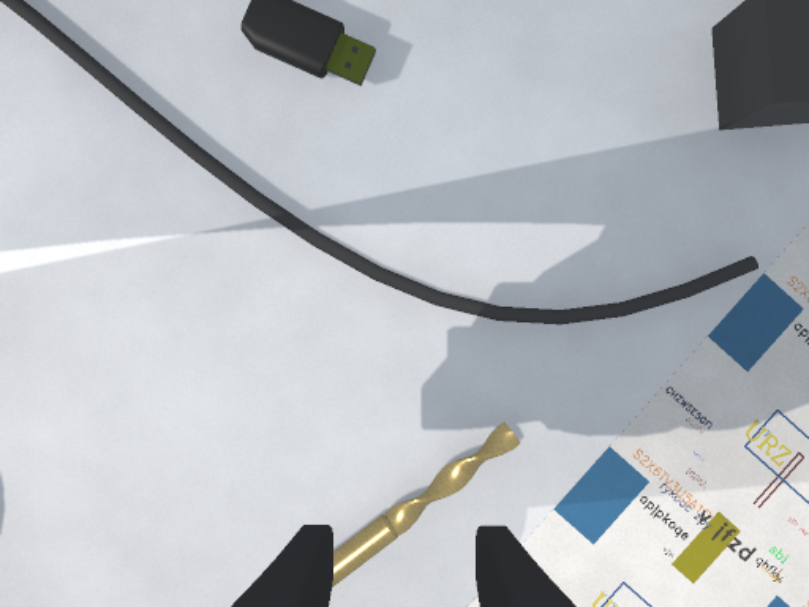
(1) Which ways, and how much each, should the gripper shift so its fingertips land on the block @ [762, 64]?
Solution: right: 101 mm, then up: 118 mm, then forward: 59 mm
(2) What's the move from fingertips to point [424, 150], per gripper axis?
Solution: right: 6 mm, then up: 97 mm, then forward: 86 mm
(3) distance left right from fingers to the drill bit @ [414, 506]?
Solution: right: 3 mm
